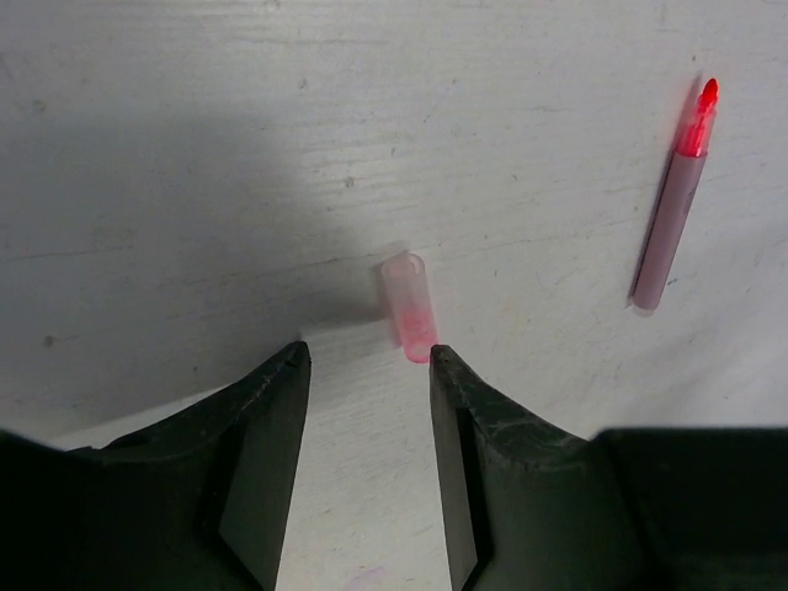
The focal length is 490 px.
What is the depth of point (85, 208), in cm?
10.1
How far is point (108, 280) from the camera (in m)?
0.11
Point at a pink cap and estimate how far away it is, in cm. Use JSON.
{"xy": [403, 271], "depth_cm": 15.4}
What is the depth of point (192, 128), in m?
0.10
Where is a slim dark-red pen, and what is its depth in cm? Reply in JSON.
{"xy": [687, 160], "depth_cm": 18.2}
